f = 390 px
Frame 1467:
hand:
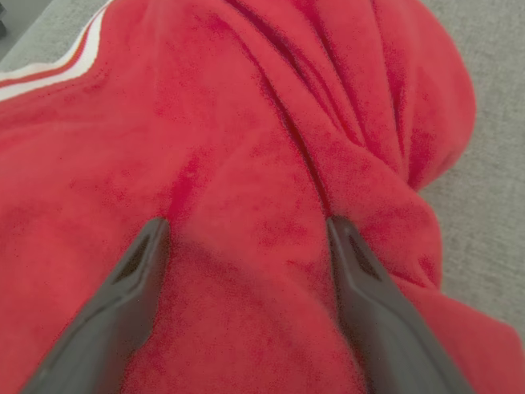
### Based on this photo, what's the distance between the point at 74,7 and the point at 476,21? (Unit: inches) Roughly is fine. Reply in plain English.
Straight-line distance, the point at 74,7 to the point at 476,21: 6 in.

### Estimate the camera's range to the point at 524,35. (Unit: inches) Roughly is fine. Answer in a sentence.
The camera sees the point at 524,35 at a depth of 6 in.

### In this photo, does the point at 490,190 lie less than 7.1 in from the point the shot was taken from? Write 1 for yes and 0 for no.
1

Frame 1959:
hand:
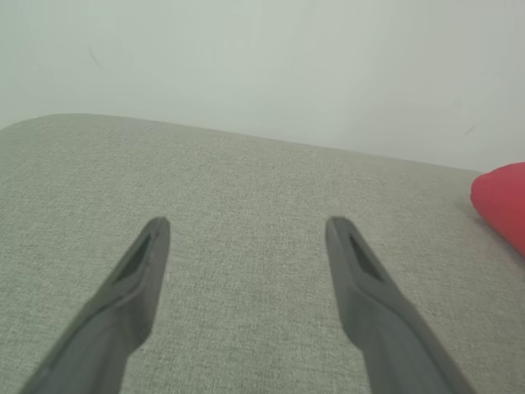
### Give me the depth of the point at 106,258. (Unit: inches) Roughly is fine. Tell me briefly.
The depth of the point at 106,258 is 9 in.

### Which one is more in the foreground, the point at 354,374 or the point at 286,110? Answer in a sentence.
When the point at 354,374 and the point at 286,110 are compared by distance to the camera, the closer is the point at 354,374.

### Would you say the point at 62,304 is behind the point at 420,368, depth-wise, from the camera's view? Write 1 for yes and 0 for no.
1

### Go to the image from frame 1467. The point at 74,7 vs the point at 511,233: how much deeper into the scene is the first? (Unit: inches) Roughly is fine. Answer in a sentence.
Along the optical axis, the point at 74,7 is offset behind the point at 511,233 by 2 in.

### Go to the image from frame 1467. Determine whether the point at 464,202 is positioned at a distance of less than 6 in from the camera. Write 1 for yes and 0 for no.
1

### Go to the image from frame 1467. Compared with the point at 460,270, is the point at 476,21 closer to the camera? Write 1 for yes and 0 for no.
0

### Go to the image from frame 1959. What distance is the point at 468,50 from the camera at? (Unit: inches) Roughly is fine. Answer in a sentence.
The estimated depth of the point at 468,50 from the camera is 21 in.

